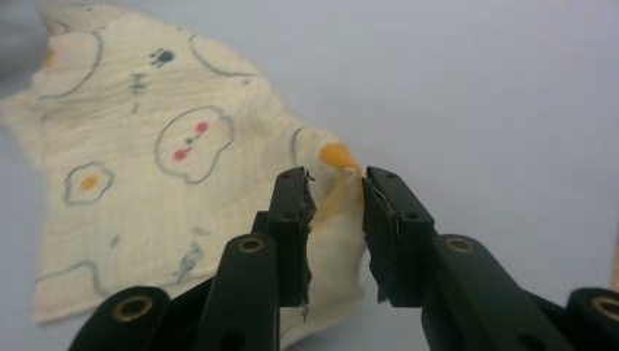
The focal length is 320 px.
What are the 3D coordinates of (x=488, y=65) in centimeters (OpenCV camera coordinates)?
(12.8, -7.9, 22.5)

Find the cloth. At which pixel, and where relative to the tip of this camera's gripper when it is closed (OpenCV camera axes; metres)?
[146,146], offset (-0.112, -0.024, 0.088)

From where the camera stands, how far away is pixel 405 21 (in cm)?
25.4

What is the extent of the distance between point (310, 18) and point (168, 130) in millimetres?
151

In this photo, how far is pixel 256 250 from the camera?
0.07 metres

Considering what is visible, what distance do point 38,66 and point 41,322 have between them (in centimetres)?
20.6

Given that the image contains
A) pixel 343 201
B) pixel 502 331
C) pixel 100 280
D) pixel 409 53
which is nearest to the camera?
pixel 502 331

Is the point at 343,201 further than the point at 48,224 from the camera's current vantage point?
No

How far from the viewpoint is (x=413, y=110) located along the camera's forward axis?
212 millimetres

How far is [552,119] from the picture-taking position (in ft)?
0.66

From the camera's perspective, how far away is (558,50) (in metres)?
0.23

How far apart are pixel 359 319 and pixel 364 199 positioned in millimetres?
83

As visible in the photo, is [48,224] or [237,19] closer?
[48,224]

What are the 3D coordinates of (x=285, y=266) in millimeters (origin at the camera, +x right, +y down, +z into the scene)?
(-6, 22, 76)

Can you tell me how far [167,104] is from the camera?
20.8 cm

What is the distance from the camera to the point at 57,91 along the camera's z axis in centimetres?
21.2

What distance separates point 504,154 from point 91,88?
269 millimetres

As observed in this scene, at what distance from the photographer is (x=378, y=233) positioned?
85 millimetres
